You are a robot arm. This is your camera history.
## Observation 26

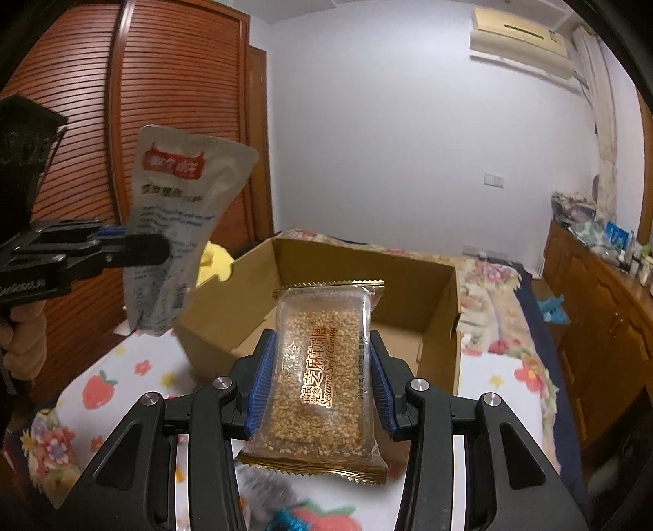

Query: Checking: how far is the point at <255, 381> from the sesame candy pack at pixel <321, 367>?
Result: approximately 3.2 cm
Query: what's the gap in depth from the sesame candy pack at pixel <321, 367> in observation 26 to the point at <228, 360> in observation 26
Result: approximately 10.9 cm
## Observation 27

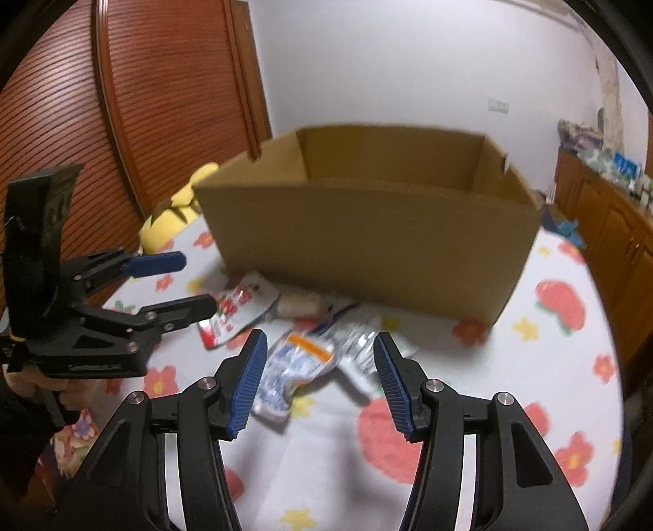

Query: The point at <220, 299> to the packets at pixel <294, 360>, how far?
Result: approximately 12.3 cm
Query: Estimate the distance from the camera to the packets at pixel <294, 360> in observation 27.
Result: approximately 18.6 cm
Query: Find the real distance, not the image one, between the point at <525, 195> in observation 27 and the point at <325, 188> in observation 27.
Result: approximately 15.2 cm
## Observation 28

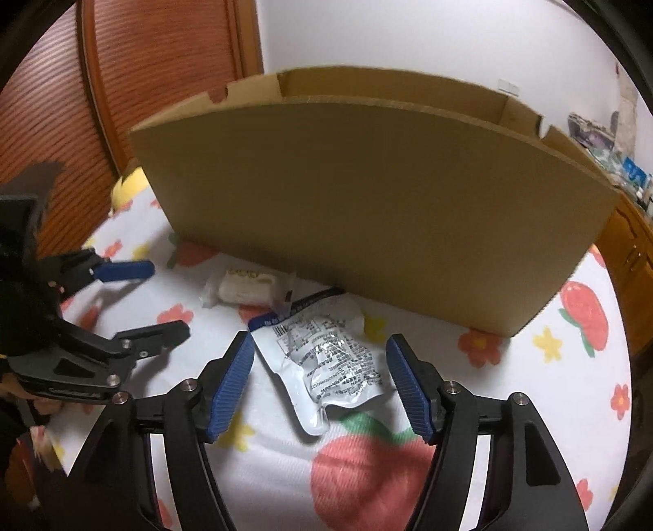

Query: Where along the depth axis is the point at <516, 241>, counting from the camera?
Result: approximately 8.2 cm
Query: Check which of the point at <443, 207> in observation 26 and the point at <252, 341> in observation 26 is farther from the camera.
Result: the point at <443, 207> in observation 26
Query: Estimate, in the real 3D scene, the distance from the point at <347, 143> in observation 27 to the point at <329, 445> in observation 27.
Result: approximately 38.7 cm
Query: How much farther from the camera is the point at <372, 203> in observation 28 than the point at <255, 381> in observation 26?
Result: 2.3 cm
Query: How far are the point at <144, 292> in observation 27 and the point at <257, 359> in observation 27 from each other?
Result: approximately 30.3 cm
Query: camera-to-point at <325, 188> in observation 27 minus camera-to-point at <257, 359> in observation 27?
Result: approximately 6.0 cm
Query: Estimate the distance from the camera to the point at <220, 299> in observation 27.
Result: approximately 26.1 cm
